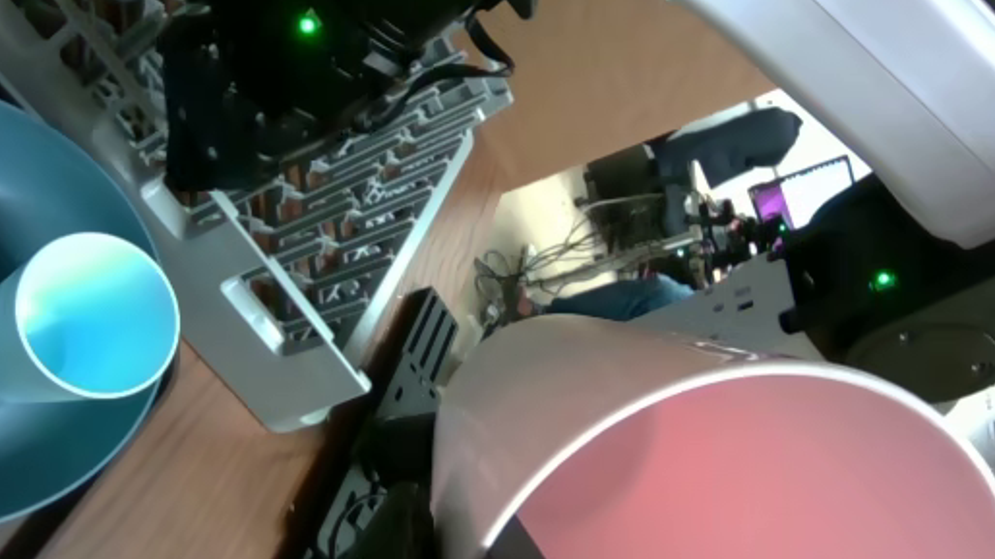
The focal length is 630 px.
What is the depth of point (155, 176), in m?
0.346
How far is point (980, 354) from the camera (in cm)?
27.0
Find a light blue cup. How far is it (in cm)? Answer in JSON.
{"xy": [70, 333], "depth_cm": 33.0}
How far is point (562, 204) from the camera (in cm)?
362.1
